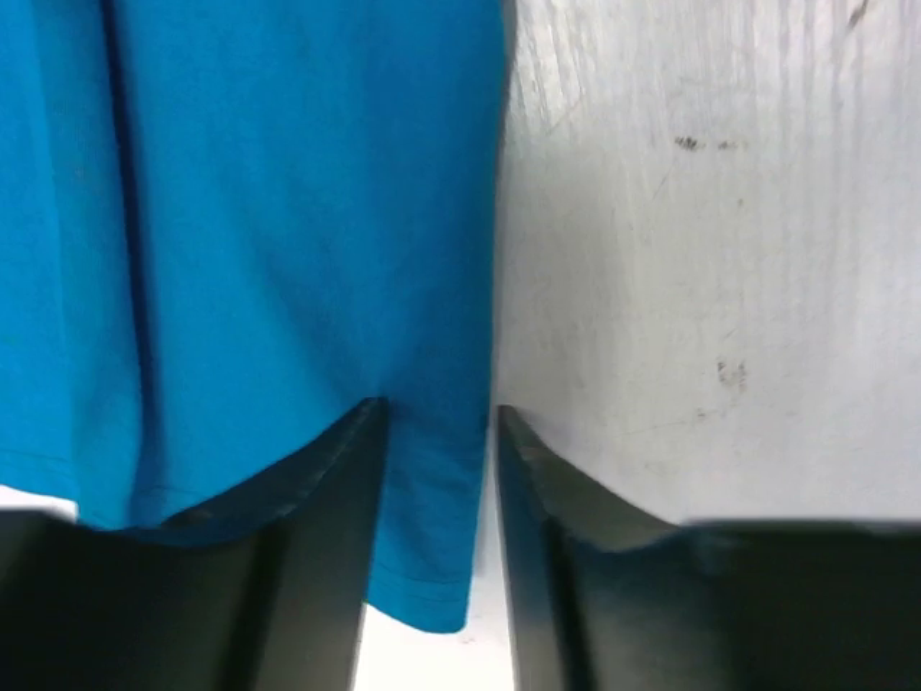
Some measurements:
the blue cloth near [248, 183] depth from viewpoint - 5 inches
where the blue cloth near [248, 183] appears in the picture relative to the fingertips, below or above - above
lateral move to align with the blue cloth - left: 2 inches
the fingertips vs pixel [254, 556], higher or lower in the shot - higher
